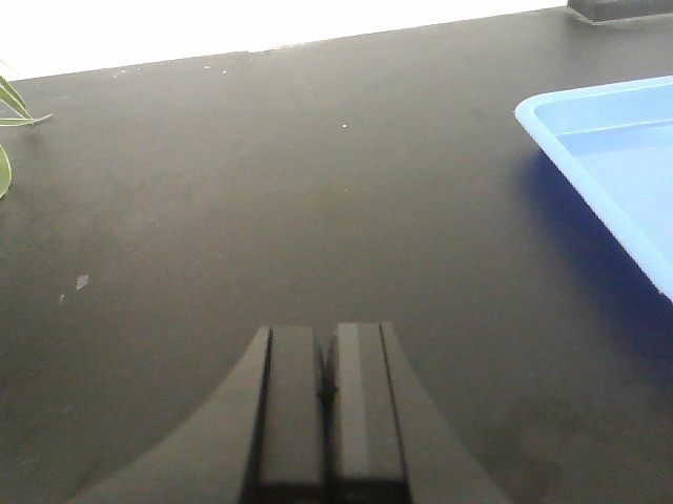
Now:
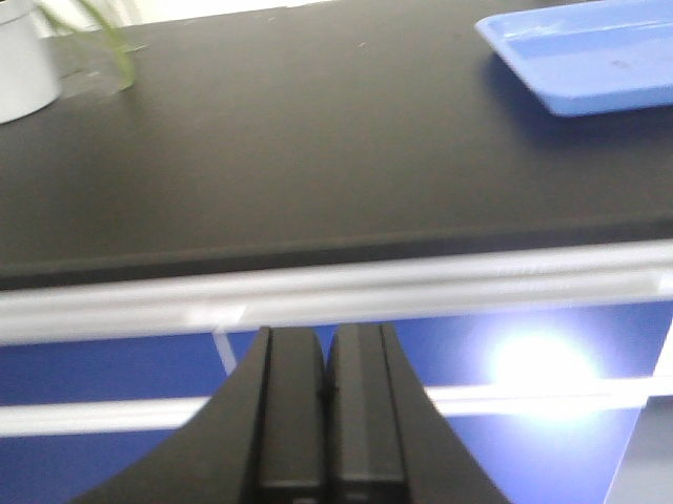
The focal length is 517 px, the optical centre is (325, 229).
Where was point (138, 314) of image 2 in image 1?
out of view
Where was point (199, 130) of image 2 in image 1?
[77, 317]
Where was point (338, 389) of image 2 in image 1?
on the gripper
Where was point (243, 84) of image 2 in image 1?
[166, 204]
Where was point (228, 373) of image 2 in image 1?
out of view
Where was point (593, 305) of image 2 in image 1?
out of view
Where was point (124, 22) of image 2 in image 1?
[33, 74]
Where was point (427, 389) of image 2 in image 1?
out of view
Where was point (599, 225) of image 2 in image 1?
out of view
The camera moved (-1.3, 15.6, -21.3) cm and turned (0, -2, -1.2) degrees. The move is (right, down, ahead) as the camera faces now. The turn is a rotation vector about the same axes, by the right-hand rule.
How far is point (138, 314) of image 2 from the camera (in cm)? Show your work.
In image 1: out of view, so can't triangulate
Estimated depth ≈ 44.1 cm
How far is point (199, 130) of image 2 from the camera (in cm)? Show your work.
In image 1: (77, 317)
Lens distortion: small
Corrected for the turn = (77, 317) rotated by (0, 2, 1.2) degrees = (97, 311)
Disparity in y = 311 − 130 = 181 px
Pixels from centre = 311 − 229 = 82 px
Depth = (focal length × move down − pixels from centre × move ahead) / disparity = (517 × 15.6 − 82 × (-21.3)) / 181 = (8065.2 − (-1746.6)) / 181 = 9811.8 / 181 = 54.2 cm
